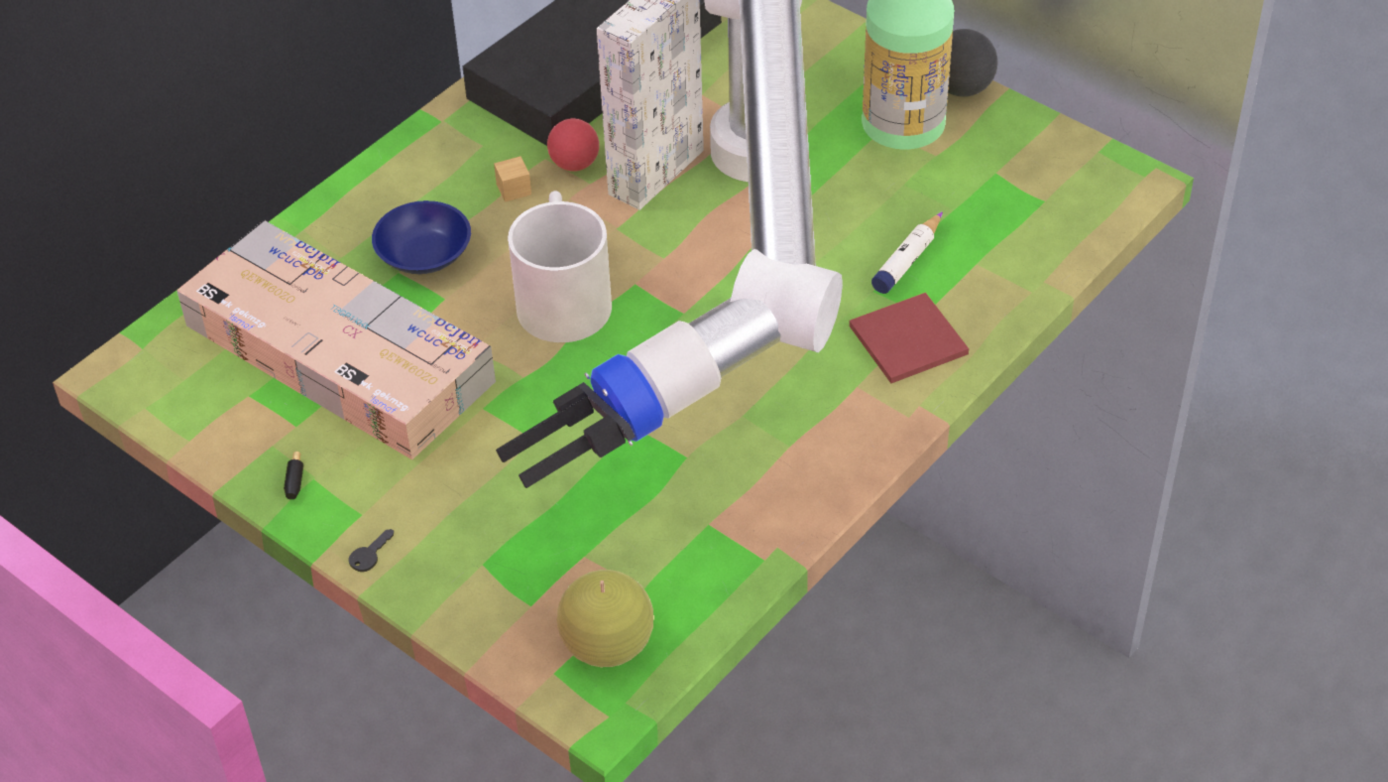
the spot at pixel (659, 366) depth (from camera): 5.0 ft
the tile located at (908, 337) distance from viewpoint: 5.7 ft
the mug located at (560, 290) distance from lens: 5.6 ft
